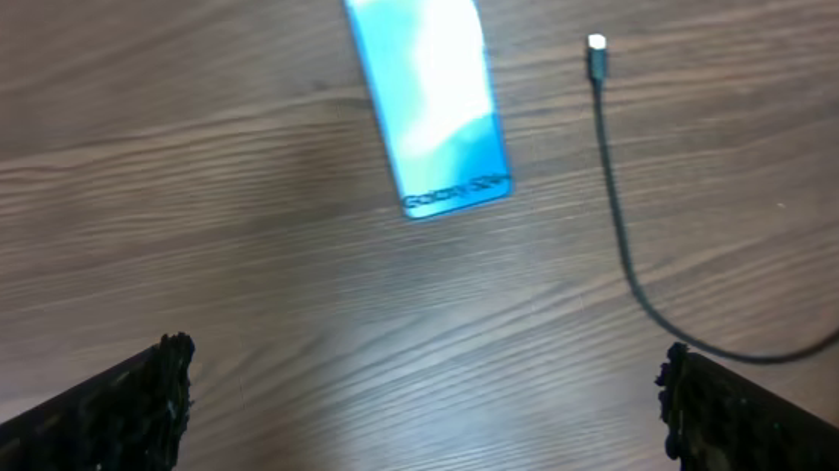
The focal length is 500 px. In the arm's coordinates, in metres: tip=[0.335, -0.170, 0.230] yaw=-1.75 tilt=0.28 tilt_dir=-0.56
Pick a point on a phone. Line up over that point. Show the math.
Phone: pixel (411, 8)
Where the gripper would land: (395, 180)
Gap right in the image ≈ 0.011 m
Gap up in the image ≈ 0.108 m
Image right, in the arm's axes = (cos(yaw), sin(yaw)) = (cos(-1.75), sin(-1.75)) = (-0.178, -0.984)
Image up, in the arm's axes = (-sin(yaw), cos(yaw)) = (0.984, -0.178)
Move = gap right × image right + gap up × image up = 0.011 × (-0.178, -0.984) + 0.108 × (0.984, -0.178) = (0.104, -0.030) m
Target = tip + move = (0.335, -0.170) + (0.104, -0.030) = (0.439, -0.200) m
Length of the move = √(0.104² + (-0.030)²) = 0.108 m
Lined up already (within 0.02 m)? 0.108 ≥ 0.02, so no
